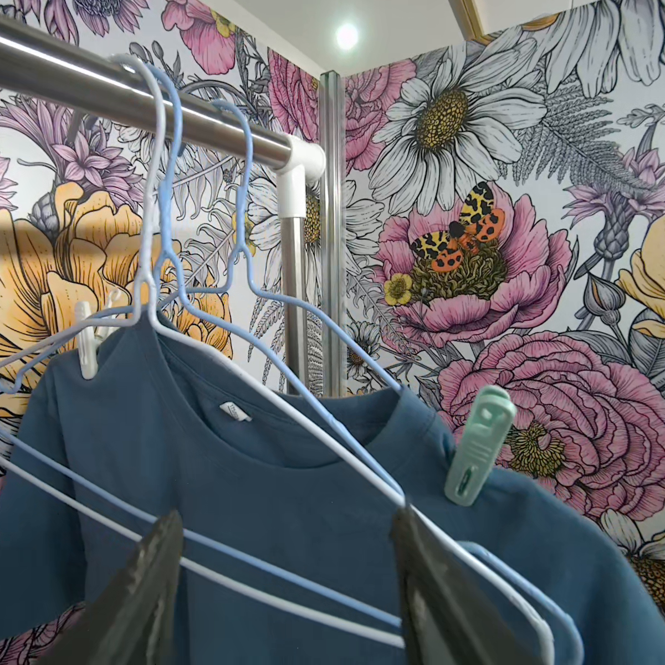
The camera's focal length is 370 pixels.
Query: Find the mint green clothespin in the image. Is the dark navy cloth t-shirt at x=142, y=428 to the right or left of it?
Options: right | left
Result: left
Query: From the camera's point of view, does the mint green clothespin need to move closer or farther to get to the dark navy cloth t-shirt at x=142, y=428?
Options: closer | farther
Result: farther
